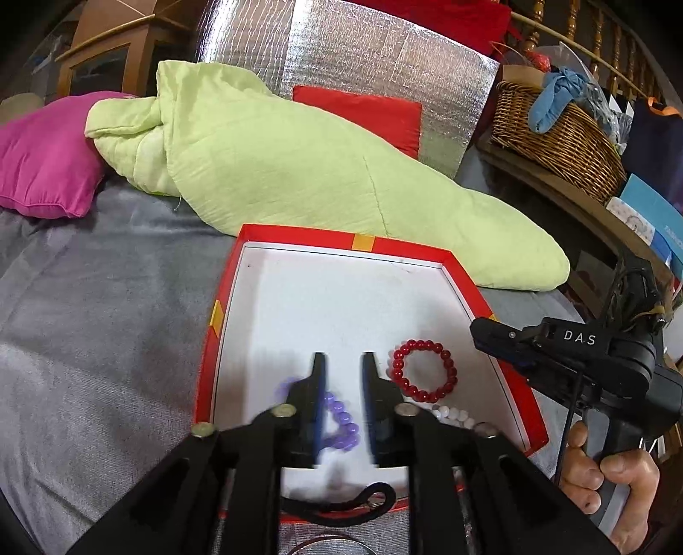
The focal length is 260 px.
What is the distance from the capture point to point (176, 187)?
0.232 meters

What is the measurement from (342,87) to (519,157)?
0.584 meters

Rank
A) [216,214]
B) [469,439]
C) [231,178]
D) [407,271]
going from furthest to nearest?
1. [407,271]
2. [216,214]
3. [231,178]
4. [469,439]

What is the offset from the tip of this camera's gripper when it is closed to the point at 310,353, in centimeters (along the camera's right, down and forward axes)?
(-2.4, 1.3, 7.1)

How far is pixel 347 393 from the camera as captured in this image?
18.3 cm

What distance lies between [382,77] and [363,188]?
2.169 feet

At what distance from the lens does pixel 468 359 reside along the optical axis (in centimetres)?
23.0

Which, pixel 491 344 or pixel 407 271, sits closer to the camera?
pixel 491 344

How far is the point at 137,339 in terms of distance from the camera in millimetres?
165

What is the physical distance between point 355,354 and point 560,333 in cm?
15.4

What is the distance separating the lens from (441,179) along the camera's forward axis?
337 mm

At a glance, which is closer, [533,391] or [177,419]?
[177,419]

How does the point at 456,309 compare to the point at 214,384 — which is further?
the point at 456,309

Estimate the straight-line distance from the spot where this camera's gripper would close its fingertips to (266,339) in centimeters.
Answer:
9.3

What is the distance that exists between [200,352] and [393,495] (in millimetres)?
167

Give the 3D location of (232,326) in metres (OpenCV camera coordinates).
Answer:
(-0.090, 0.028, 0.202)

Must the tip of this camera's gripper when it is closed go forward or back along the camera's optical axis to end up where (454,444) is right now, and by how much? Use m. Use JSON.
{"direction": "back", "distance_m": 0.066}

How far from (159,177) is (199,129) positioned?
0.082 m

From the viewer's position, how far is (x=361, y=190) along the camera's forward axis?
0.288 m

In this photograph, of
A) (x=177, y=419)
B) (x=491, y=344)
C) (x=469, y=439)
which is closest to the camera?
(x=469, y=439)

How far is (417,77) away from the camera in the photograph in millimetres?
610

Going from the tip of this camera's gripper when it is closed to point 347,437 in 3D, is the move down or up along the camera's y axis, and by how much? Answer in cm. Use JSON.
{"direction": "down", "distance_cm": 6.2}

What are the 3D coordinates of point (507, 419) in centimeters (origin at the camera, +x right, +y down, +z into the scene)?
(15.4, 11.7, 18.6)

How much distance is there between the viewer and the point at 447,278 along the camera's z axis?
1.065 ft

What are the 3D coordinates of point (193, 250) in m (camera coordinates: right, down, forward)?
(-0.169, -0.048, 0.264)

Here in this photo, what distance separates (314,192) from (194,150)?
14.6cm

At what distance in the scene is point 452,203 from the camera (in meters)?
0.329
